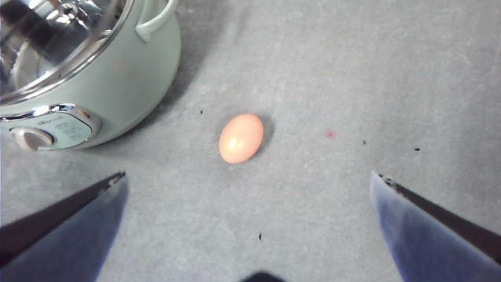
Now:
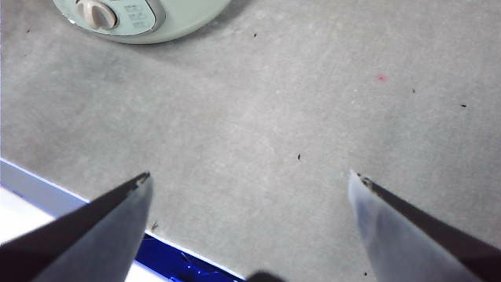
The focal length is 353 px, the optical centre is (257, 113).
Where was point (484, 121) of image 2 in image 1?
[441, 163]
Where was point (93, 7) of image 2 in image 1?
[25, 134]
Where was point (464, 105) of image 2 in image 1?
[418, 149]
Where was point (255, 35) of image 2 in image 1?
[201, 111]
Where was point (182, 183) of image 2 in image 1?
out of view
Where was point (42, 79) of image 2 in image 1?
[4, 199]
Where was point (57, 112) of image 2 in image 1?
hidden
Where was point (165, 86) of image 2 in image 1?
hidden
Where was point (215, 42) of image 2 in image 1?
[164, 127]
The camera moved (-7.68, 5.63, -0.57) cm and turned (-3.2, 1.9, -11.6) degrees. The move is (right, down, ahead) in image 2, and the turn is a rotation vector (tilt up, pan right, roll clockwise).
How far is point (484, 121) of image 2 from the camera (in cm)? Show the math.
Match in image 1: (441, 163)
Lens distortion: small
Corrected for the turn = (441, 163) rotated by (3.2, -1.9, 11.6) degrees = (413, 176)
Shift in x = 413 - 484 = -71 px
Pixels from centre = 413 - 257 = 156 px
Depth = (focal length * move right - pixels from centre * move ahead) / shift = (353 * (-7.68) - 156 * (-0.57)) / (-71) = (-2711.04 - (-88.92)) / (-71) = -2622.12 / (-71) = 36.9 cm
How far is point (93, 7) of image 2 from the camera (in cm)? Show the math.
Match in image 1: (25, 134)
Lens distortion: small
Corrected for the turn = (25, 134) rotated by (3.2, -1.9, 11.6) degrees = (10, 65)
Shift in x = 10 - 93 = -83 px
Pixels from centre = 10 - 257 = -247 px
Depth = (focal length * move right - pixels from centre * move ahead) / shift = (353 * (-7.68) - (-247) * (-0.57)) / (-83) = (-2711.04 - 140.79) / (-83) = -2851.83 / (-83) = 34.4 cm
